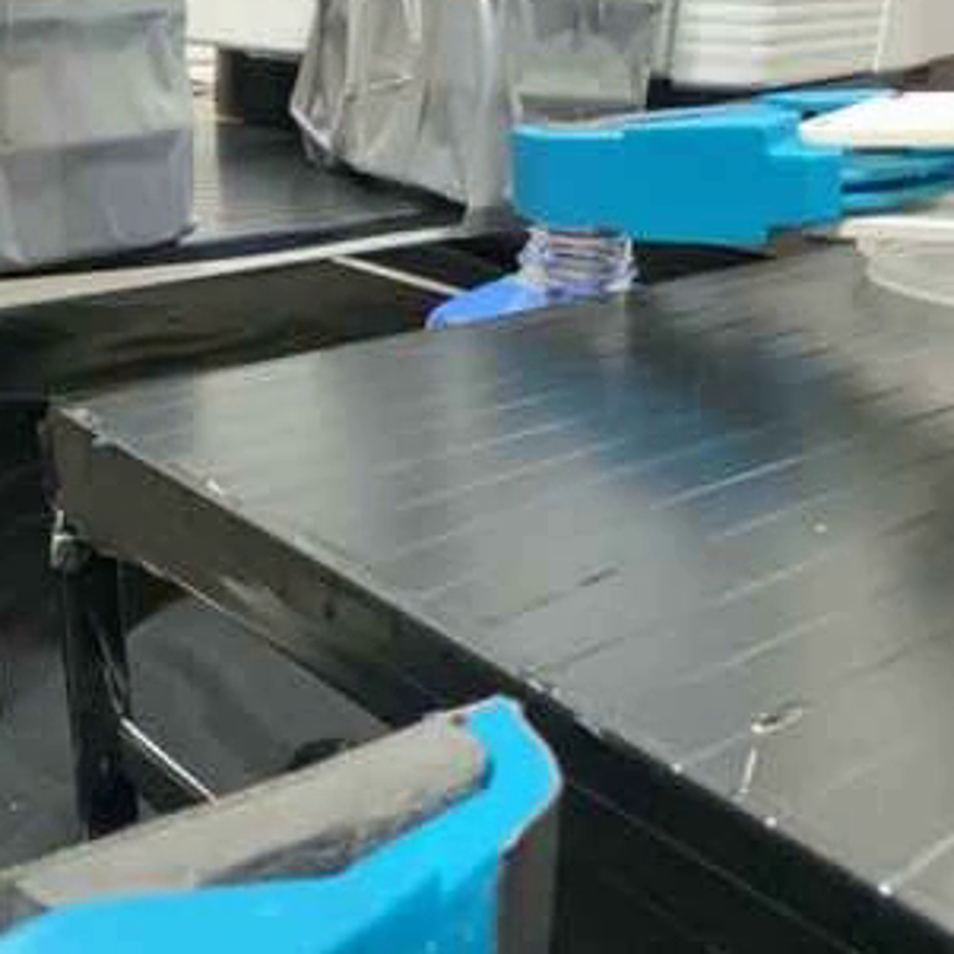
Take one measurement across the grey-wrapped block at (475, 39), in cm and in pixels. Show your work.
Real size ≈ 13.7 cm
Endpoints: (317, 22), (651, 58)
Size in the image = √((651 - 317)² + (58 - 22)²) = 336 px
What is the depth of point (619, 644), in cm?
21.9
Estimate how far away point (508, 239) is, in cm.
57.7
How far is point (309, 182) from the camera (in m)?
0.578
